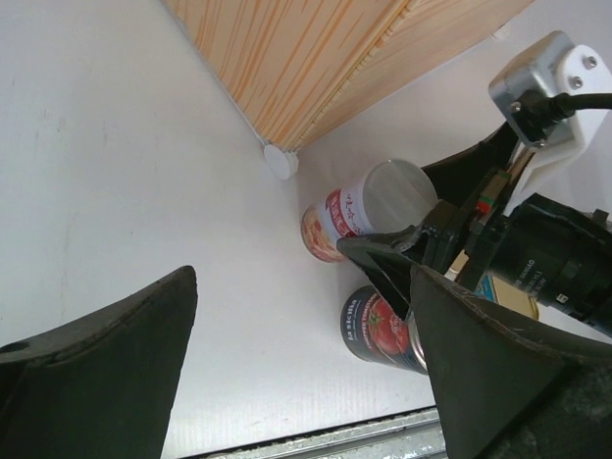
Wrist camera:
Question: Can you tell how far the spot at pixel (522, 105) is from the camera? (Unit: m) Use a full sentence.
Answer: The camera is separated from the spot at pixel (522, 105) by 0.167 metres.

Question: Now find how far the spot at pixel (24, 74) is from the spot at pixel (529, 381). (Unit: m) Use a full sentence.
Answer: The Euclidean distance from the spot at pixel (529, 381) to the spot at pixel (24, 74) measures 0.388 metres.

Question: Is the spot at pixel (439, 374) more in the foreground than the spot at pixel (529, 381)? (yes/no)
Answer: No

